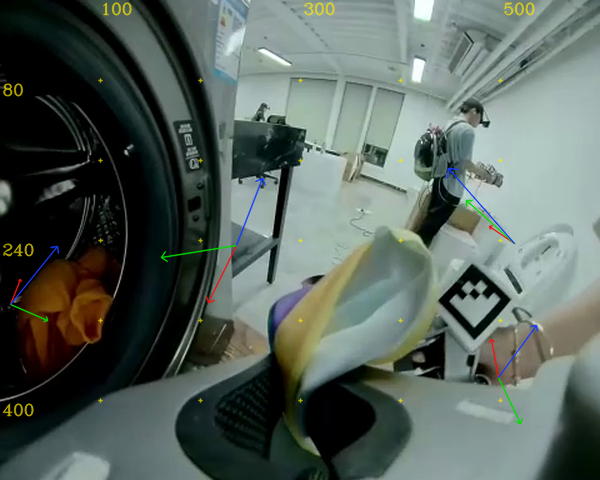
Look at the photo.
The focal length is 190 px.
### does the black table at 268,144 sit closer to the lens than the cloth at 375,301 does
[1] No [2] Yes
[1]

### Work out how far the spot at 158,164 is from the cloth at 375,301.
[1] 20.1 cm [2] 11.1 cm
[1]

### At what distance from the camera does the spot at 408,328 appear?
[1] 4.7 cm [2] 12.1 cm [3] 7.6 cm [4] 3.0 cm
[3]

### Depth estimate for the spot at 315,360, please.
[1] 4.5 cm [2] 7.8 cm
[2]

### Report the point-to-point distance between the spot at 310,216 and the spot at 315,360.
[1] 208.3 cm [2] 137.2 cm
[1]

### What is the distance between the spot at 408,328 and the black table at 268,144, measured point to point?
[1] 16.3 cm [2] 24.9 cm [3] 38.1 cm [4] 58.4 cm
[4]

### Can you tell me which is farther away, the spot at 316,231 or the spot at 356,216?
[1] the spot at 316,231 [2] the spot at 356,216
[2]

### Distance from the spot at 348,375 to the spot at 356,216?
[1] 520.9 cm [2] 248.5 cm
[2]

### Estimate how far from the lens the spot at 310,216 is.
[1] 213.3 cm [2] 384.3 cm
[1]

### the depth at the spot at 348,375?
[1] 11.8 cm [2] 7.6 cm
[2]

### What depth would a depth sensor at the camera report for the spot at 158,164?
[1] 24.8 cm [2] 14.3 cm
[2]

